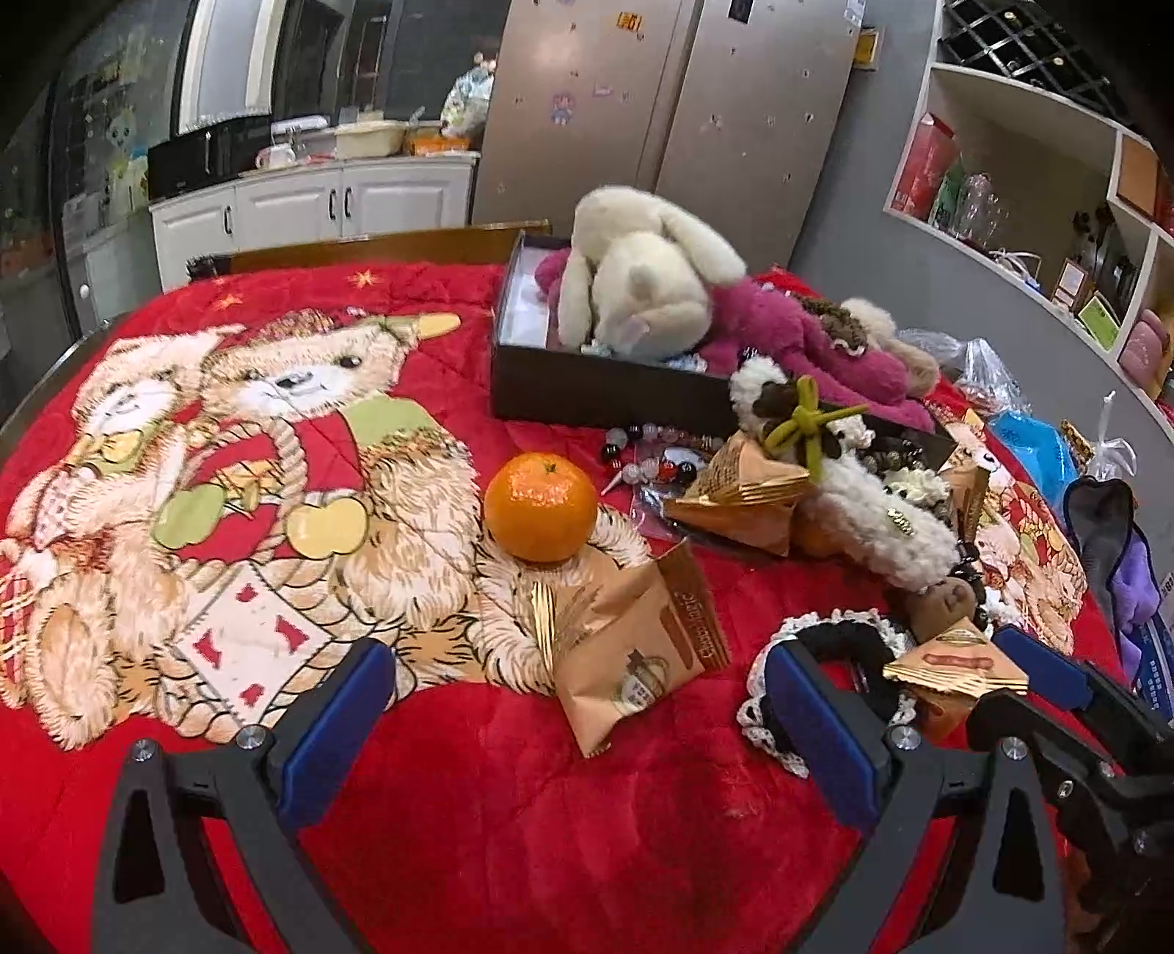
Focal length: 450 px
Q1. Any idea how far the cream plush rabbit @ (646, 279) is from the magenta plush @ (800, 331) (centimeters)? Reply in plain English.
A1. 11.5 centimeters or so.

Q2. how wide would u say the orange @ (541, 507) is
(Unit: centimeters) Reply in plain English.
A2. Somewhere near 3.8 centimeters.

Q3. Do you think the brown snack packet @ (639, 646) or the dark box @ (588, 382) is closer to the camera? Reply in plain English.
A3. Going with the brown snack packet.

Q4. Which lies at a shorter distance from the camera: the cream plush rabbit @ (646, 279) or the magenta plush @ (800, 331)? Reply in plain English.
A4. The cream plush rabbit.

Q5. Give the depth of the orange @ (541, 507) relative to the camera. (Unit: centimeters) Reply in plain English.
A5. About 14.3 centimeters.

